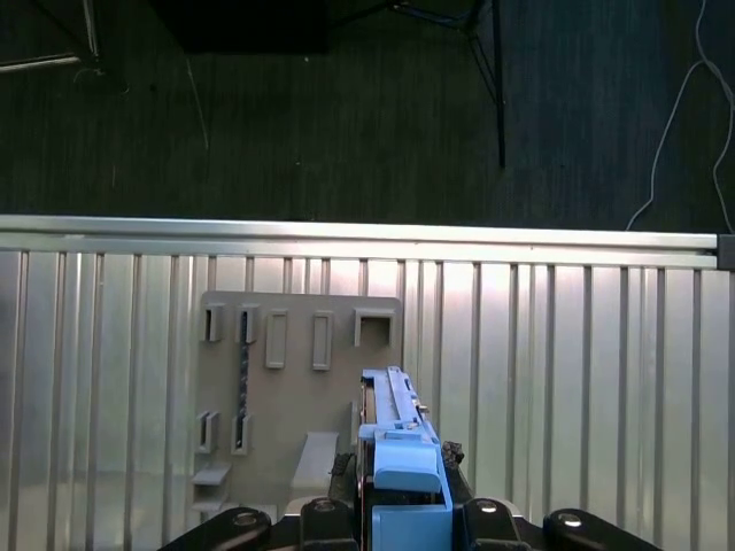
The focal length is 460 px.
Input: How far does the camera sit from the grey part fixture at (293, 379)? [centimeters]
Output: 46.0 centimeters.
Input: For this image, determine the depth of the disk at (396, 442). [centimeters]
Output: 13.4 centimeters.
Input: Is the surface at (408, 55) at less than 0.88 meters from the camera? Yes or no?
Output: No.
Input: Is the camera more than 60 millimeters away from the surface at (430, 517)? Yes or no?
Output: Yes.
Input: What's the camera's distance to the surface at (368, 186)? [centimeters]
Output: 127.7 centimeters.
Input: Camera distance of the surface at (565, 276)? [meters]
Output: 0.480 meters.
